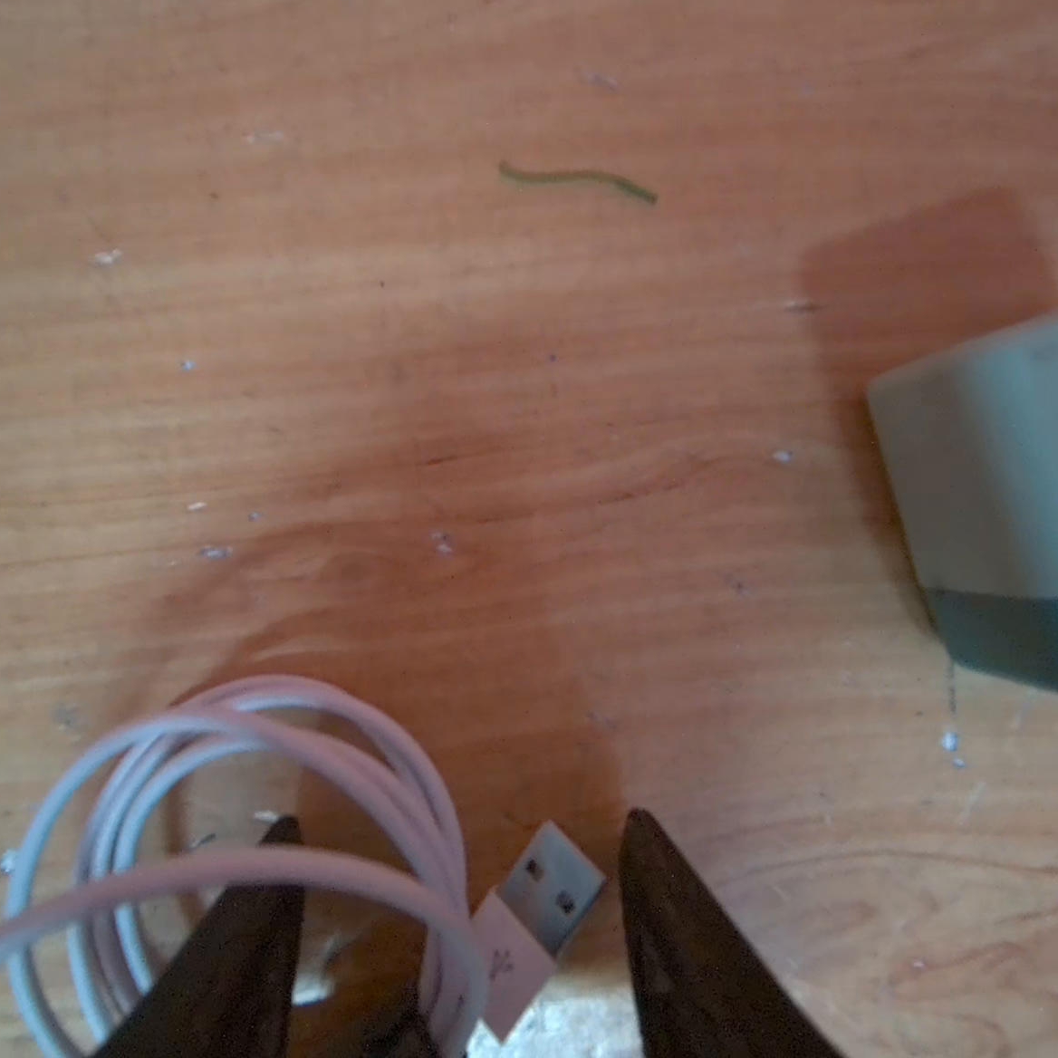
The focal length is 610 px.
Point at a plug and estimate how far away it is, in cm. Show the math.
Pixel: (531, 912)
Endpoints: (483, 900), (558, 955)
Size in pixels = √((558 - 483)² + (955 - 900)²) = 93 px
Actual size ≈ 1.5 cm
Distance from the camera = focal length × actual size / size in pixels = 610 × 1.5 / 93 = 9.8 cm
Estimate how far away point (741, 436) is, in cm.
10.0
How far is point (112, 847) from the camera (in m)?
0.094
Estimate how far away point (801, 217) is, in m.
0.101
